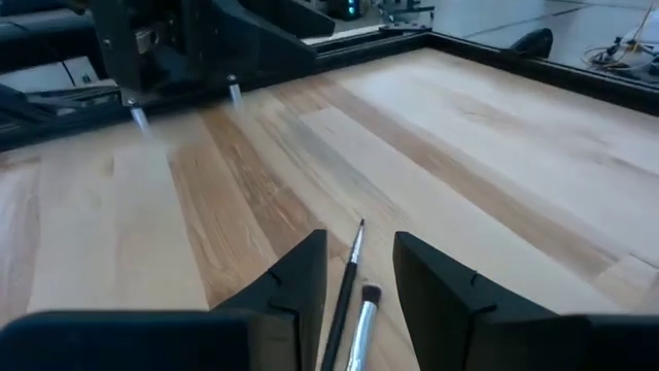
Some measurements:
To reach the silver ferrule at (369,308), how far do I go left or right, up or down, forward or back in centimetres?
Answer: right: 1 / down: 6 / forward: 3
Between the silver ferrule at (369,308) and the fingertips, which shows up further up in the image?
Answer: the fingertips
